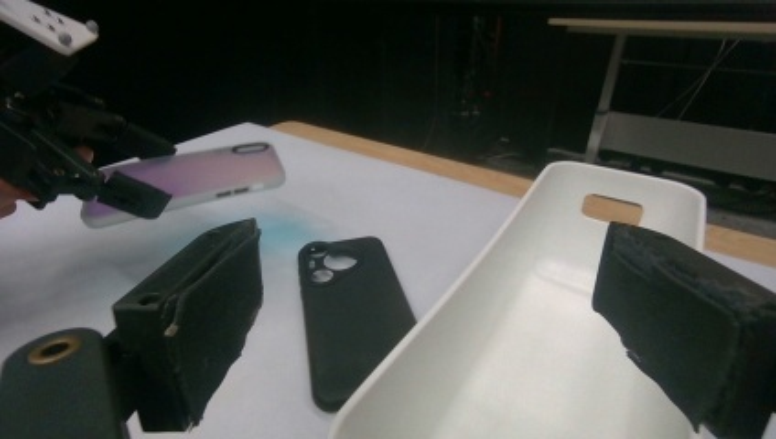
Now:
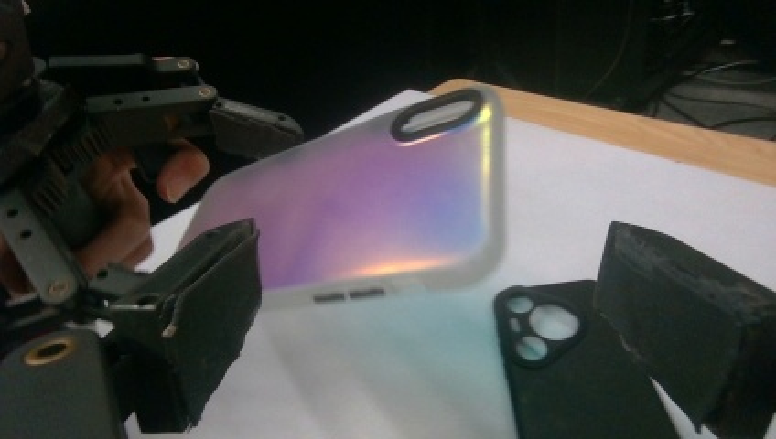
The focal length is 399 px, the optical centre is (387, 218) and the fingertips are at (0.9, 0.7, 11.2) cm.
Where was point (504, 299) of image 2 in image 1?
[308, 249]
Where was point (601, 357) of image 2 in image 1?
[367, 277]
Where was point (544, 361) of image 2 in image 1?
[328, 282]
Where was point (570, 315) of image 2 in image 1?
[351, 256]
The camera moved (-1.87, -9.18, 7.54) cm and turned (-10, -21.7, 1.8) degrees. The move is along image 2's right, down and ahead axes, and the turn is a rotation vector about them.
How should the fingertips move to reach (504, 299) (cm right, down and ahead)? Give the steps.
Match in image 1: (308, 249)
Lens distortion: small
Corrected for the turn = (308, 249) rotated by (10, 21.7, -1.8) degrees = (461, 178)
Shift in y = 178 - 299 = -121 px
Pixels from centre = 178 - 218 = -40 px
Depth = (focal length * move down - pixels from centre * move ahead) / shift = (399 * (-9.18) - (-40) * 7.54) / (-121) = (-3662.82 - (-301.6)) / (-121) = -3361.22 / (-121) = 27.8 cm
Right of the camera = (x - centre x) * depth / focal length = (504 - 387) * 27.8 / 399 = 8.2 cm
Down from the camera = (y - centre y) * depth / focal length = (299 - 218) * 27.8 / 399 = 5.6 cm
Offset = (right, down, depth) - fingertips = (8.2, 5.6, 27.8) - (0.9, 0.7, 11.2) = (7.3, 4.9, 16.6) cm
If I closed now, would that point be between the fingertips? no
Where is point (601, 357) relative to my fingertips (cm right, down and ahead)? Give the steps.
Match in image 1: (367, 277)
Lens distortion: small
Corrected for the turn = (367, 277) rotated by (10, 21.7, -1.8) degrees = (524, 206)
Shift in y = 206 - 357 = -151 px
Pixels from centre = 206 - 218 = -12 px
Depth = (focal length * move down - pixels from centre * move ahead) / shift = (399 * (-9.18) - (-12) * 7.54) / (-151) = (-3662.82 - (-90.48)) / (-151) = -3572.34 / (-151) = 23.7 cm
Right of the camera: about 12.9 cm
Down from the camera: about 8.3 cm
Offset = (right, down, depth) - fingertips = (12.9, 8.3, 23.7) - (0.9, 0.7, 11.2) = (12.0, 7.6, 12.5) cm
If I closed now, would that point be between the fingertips? no
